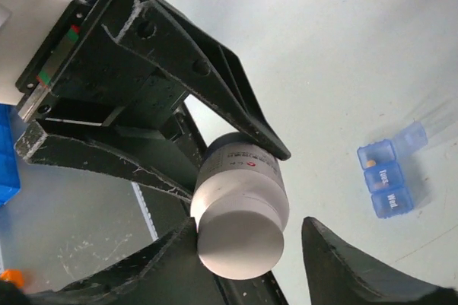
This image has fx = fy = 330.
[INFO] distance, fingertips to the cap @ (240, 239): 1 centimetre.
